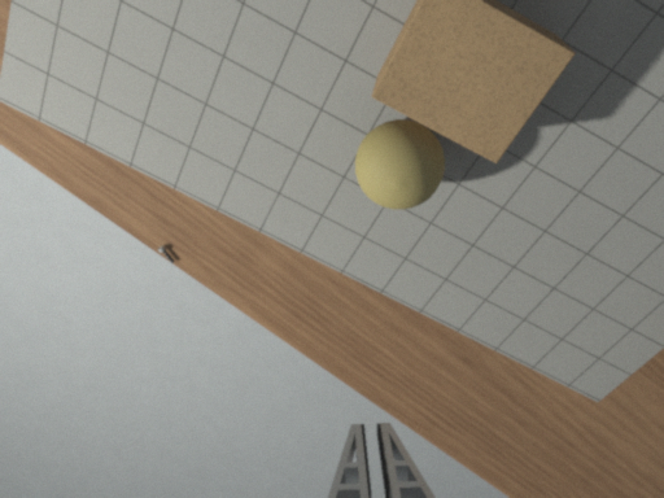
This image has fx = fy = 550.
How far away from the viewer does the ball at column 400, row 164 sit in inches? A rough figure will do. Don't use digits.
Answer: fifteen inches
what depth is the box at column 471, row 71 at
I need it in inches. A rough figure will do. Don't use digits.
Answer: thirteen inches
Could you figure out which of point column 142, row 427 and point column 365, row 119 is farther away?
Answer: point column 142, row 427
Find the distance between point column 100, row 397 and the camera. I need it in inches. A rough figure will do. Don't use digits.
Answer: eighty inches
